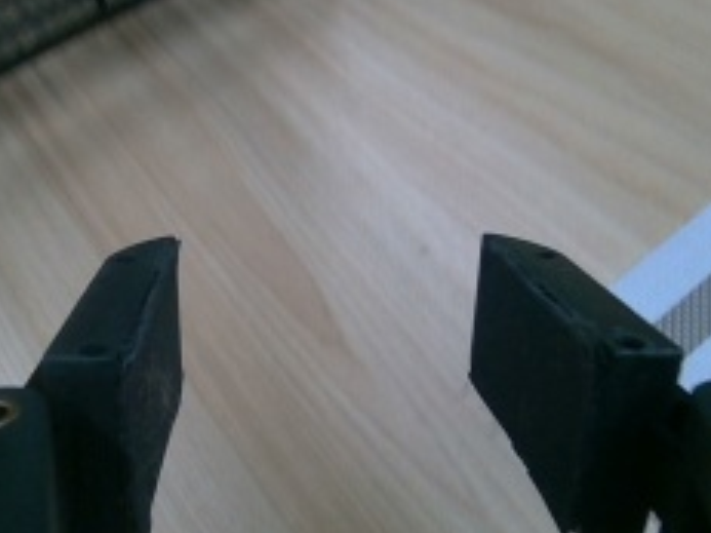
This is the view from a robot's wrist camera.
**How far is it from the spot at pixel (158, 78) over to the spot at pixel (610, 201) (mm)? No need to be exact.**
152 mm

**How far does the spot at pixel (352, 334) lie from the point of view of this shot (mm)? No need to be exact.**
183 mm

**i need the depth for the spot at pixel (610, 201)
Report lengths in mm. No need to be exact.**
211 mm

